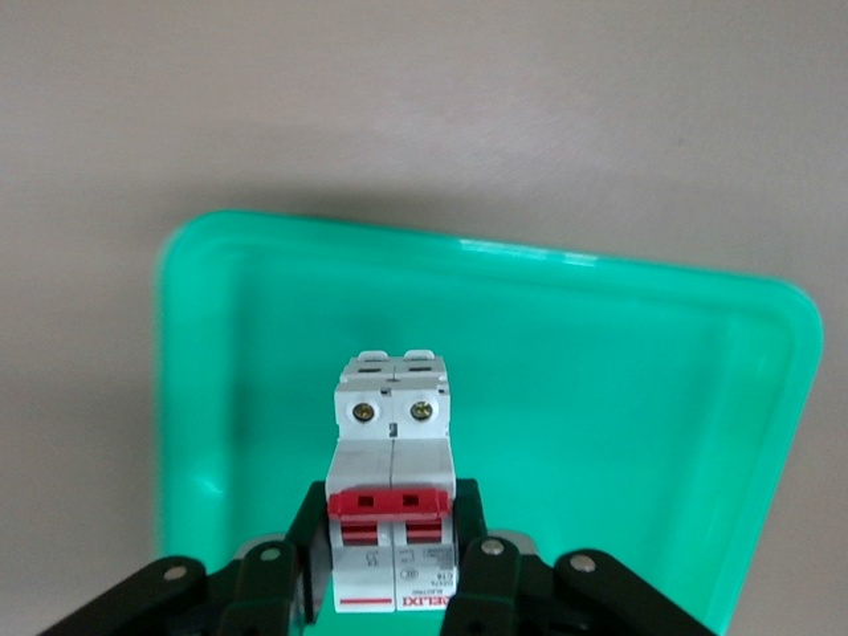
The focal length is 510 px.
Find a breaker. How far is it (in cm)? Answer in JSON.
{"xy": [390, 477], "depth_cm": 13.8}
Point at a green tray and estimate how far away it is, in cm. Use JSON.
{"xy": [631, 394], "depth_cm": 29.3}
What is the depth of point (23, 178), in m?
0.259
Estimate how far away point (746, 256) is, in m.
0.274
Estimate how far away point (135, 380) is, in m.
0.289
